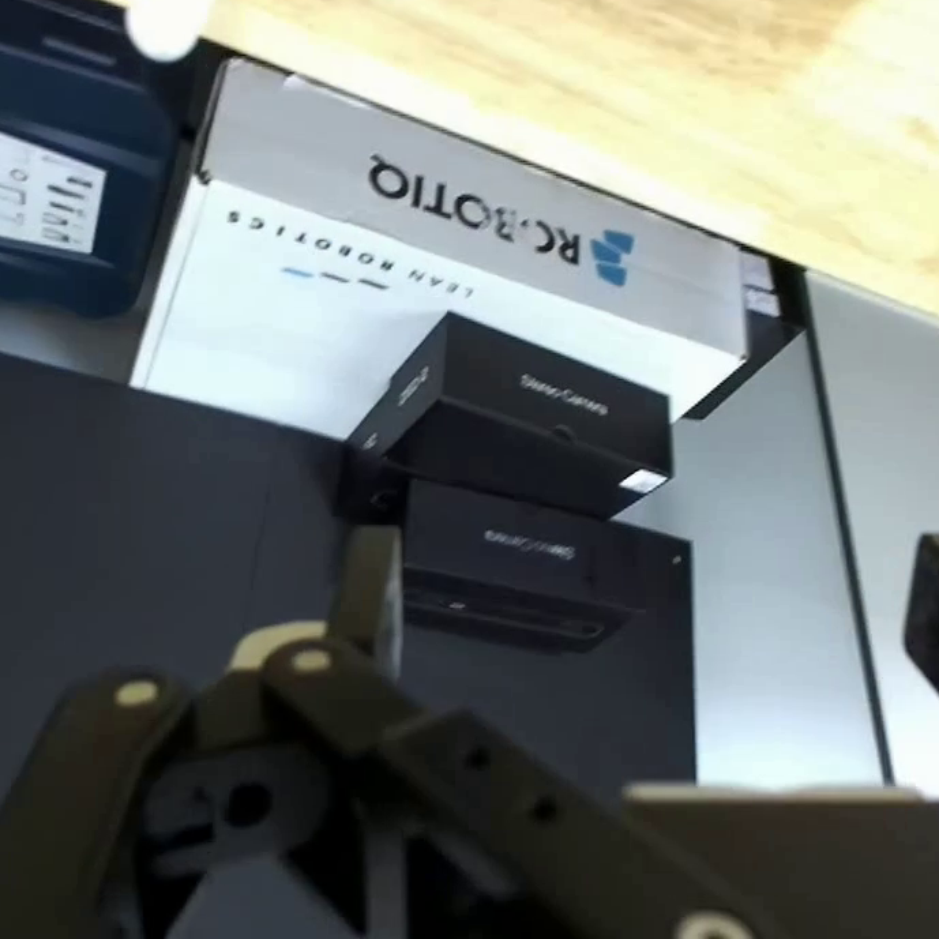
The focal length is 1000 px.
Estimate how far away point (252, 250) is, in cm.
66.5
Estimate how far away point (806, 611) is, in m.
1.087
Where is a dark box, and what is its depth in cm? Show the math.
Position in the image: (502, 419)
Edges: (393, 379), (661, 482)
Span in pixels = √((661 - 393)² + (482 - 379)²) = 287 px
Actual span ≈ 21.8 cm
Depth = focal length × actual span / span in pixels = 1000 × 21.8 / 287 = 76.0 cm
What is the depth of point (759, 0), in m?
0.354
